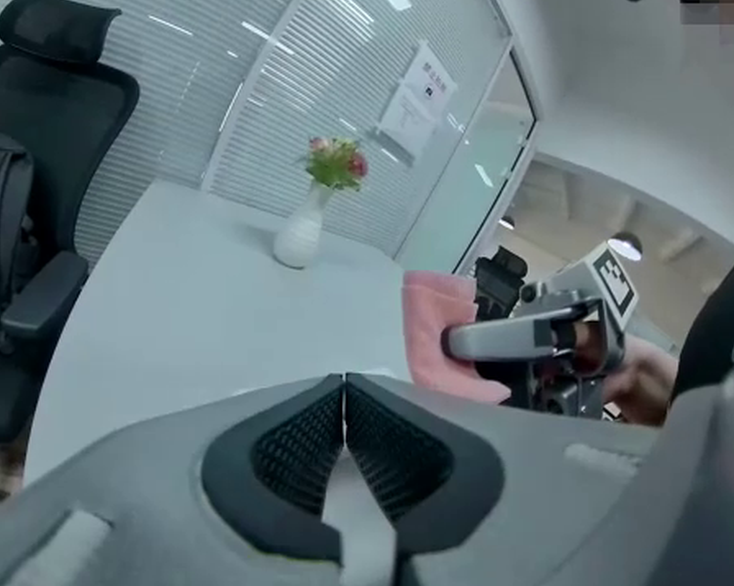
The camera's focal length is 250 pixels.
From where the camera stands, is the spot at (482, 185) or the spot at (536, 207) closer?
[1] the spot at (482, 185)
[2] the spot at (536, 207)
[1] the spot at (482, 185)

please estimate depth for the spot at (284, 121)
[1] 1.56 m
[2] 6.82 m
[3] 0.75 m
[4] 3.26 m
[3] 0.75 m

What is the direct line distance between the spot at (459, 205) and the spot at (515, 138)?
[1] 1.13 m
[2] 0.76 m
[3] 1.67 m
[1] 1.13 m

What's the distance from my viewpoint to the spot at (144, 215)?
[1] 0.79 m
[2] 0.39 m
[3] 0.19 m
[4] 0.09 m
[2] 0.39 m

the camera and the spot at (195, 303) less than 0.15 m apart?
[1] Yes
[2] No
[2] No

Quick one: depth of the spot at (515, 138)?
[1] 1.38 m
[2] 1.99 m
[2] 1.99 m

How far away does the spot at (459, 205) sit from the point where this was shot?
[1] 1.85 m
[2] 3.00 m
[1] 1.85 m

